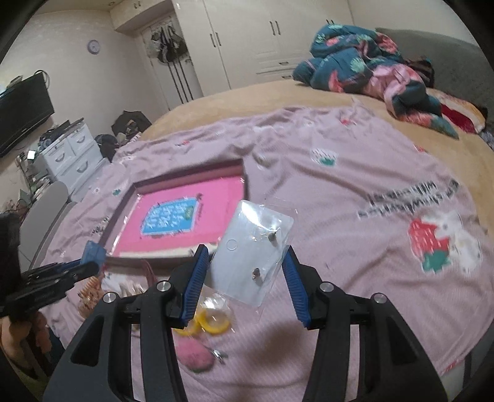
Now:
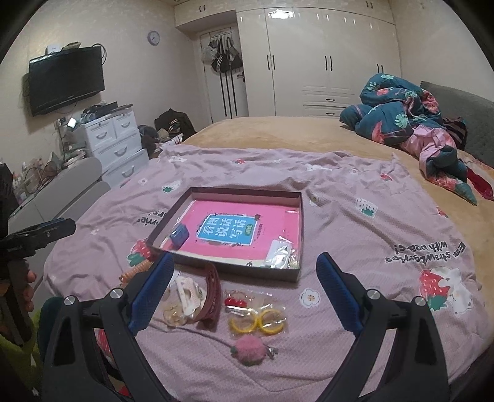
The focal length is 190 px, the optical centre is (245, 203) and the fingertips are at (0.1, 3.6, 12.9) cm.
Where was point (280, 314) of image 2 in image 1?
[224, 308]
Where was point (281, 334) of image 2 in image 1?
[228, 332]
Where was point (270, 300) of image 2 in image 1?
[211, 292]
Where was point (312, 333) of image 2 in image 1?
[267, 328]
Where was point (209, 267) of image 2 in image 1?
[145, 265]
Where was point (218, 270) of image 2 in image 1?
[154, 267]
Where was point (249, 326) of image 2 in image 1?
[188, 327]
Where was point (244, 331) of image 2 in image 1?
[184, 332]
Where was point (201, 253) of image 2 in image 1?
[145, 250]
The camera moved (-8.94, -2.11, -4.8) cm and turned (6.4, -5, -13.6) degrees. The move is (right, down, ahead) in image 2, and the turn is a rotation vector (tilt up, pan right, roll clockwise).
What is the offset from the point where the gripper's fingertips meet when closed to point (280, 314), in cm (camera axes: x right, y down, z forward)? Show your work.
Match in image 1: (224, 308)
Lens distortion: too large to triangulate
Estimated depth: about 23.4 cm
Right of the camera: about 5.1 cm
Down from the camera: about 15.9 cm
From the fingertips = (right, down, depth) - fingertips = (5.1, 15.9, 23.4) - (0.1, 3.6, 12.9) = (5.0, 12.3, 10.5) cm
Would closing now pinch that exact spot? no
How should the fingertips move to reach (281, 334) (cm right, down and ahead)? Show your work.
Match in image 1: (228, 332)
Lens distortion: too large to triangulate
Estimated depth: about 21.3 cm
Right of the camera: about 5.0 cm
Down from the camera: about 18.0 cm
From the fingertips = (right, down, depth) - fingertips = (5.0, 18.0, 21.3) - (0.1, 3.6, 12.9) = (4.9, 14.4, 8.4) cm
Would closing now pinch that exact spot? no
